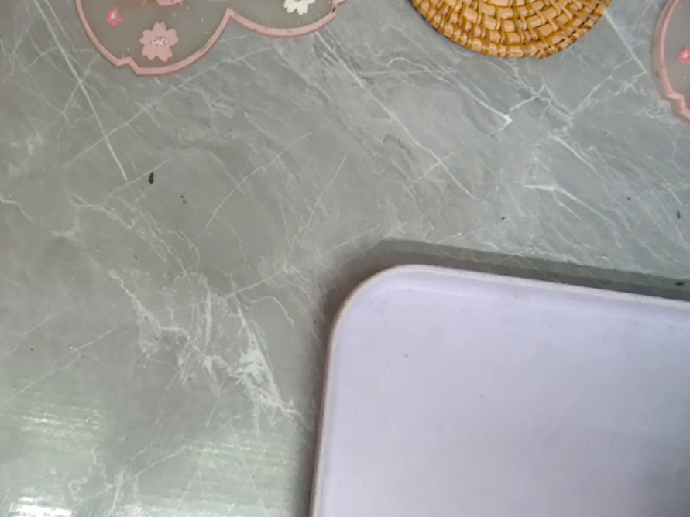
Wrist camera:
What is the true 3D distance from pixel [180, 29] to pixel [449, 178]?
[A] 19.1 inches
[B] 9.9 inches
[C] 5.1 inches
[D] 2.6 inches
=> C
From this vantage point, how far off is pixel [649, 130]?
[A] 5.3 inches
[B] 11.0 inches
=> B
What depth would a depth sensor at the camera report for pixel [500, 243]?
[A] 5.3 inches
[B] 18.4 inches
[C] 9.9 inches
[D] 2.9 inches
=> C
